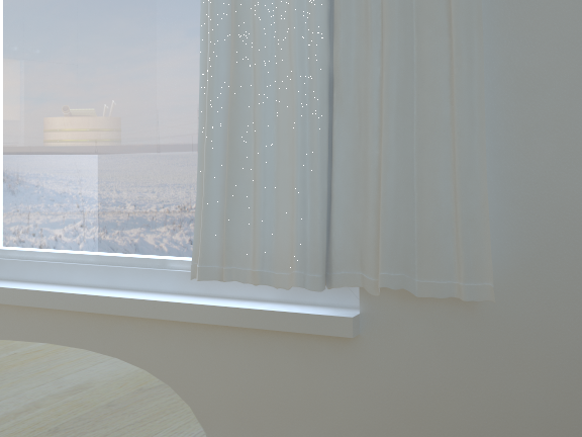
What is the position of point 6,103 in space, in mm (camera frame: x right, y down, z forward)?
(-904, -360, 2784)

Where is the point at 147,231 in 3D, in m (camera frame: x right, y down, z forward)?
(-0.42, 0.04, 2.60)

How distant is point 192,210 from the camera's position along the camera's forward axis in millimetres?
2532

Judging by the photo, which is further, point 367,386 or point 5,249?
point 5,249

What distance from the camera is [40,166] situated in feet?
9.00

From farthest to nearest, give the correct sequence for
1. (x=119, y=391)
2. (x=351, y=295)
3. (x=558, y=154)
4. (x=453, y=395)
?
(x=351, y=295), (x=453, y=395), (x=558, y=154), (x=119, y=391)

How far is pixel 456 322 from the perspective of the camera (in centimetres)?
215

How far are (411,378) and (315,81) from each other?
0.74 metres

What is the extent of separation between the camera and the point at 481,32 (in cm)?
200

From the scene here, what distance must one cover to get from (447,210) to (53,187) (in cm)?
128

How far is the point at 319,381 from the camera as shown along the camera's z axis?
91.0 inches

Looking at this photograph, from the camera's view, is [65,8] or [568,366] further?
[65,8]

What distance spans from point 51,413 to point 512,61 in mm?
1504

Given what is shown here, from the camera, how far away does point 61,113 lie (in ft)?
8.85

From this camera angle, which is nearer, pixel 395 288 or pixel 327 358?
pixel 395 288

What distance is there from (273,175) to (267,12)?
0.40m

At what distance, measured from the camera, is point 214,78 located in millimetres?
2265

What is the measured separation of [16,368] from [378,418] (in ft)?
4.56

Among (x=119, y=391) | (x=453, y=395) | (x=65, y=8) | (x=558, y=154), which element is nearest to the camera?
(x=119, y=391)

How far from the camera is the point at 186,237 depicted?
2.55m

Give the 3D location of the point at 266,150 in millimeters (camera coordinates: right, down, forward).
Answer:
(-61, -167, 2190)

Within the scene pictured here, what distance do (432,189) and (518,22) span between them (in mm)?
429

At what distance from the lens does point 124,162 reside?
261 centimetres
